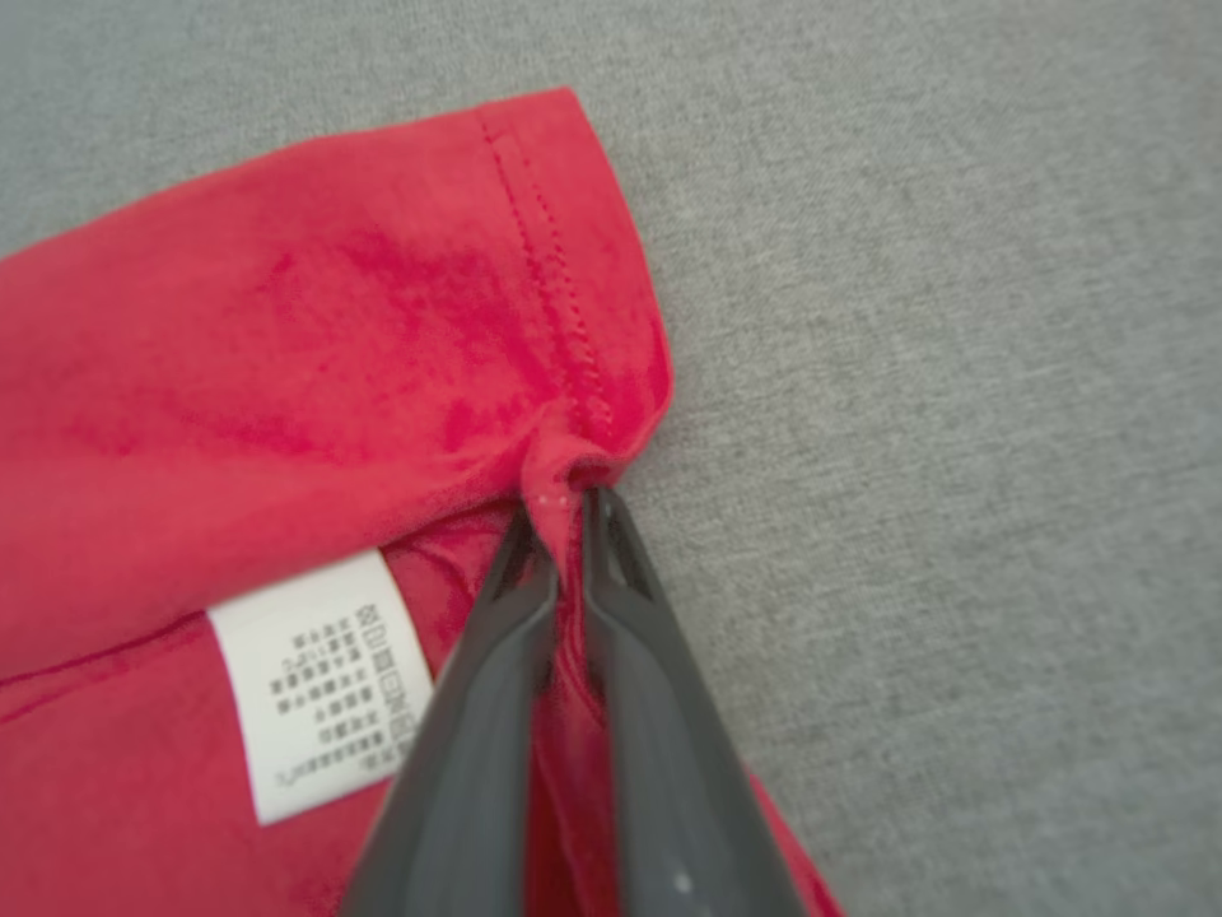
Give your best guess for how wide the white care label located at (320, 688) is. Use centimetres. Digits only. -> 2.7
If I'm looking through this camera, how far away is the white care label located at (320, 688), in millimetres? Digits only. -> 86
